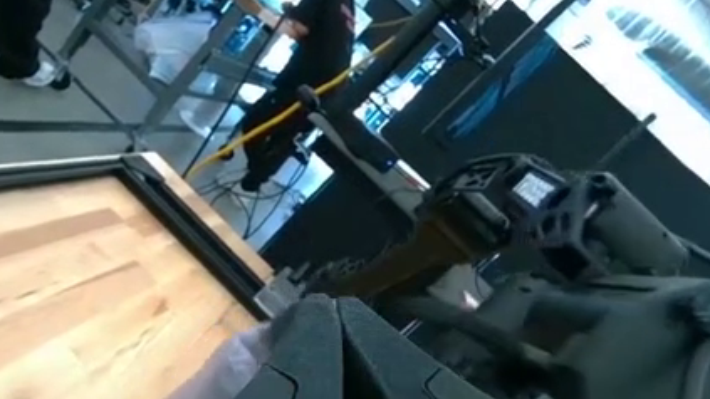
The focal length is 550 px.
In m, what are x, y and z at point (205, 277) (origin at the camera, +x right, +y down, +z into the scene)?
(-0.219, 0.114, 0.772)

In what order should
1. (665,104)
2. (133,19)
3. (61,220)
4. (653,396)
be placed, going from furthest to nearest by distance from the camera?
(665,104), (133,19), (61,220), (653,396)

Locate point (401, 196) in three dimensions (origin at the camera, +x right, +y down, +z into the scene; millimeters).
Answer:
(92, -4, 1140)

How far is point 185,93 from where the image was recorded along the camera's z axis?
8.913ft

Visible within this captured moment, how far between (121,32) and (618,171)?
2.499 m

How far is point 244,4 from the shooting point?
2502 mm

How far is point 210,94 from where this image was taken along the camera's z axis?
3050 mm

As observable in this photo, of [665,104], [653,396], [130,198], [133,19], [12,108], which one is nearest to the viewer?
[653,396]

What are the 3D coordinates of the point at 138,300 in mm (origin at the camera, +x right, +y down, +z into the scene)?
(-257, 120, 614)

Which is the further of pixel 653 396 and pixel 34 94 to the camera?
pixel 34 94

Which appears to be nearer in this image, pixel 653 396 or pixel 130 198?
pixel 653 396

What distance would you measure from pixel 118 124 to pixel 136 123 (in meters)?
0.103

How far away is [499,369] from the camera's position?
285 mm

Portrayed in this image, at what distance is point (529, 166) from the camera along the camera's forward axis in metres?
0.494

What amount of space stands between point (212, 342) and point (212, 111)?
2855 millimetres

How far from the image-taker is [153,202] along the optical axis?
80.4 cm

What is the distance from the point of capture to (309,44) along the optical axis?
301.0cm

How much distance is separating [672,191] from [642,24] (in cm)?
163.0

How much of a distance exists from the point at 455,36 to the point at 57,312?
104.3 cm

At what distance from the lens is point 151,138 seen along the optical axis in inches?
116.73

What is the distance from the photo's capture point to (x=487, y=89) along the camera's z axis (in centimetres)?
118.6

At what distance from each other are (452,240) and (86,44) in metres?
3.126

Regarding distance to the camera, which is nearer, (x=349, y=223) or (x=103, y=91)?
(x=349, y=223)
